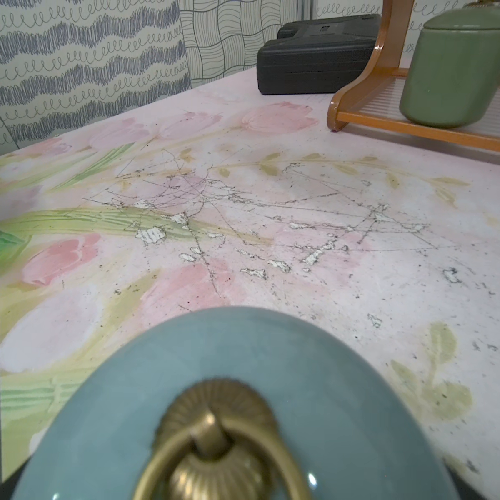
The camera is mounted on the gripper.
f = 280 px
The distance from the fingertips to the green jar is 31.5 cm.
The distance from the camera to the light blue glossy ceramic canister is 5.1 cm.
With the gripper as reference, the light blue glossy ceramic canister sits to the right.
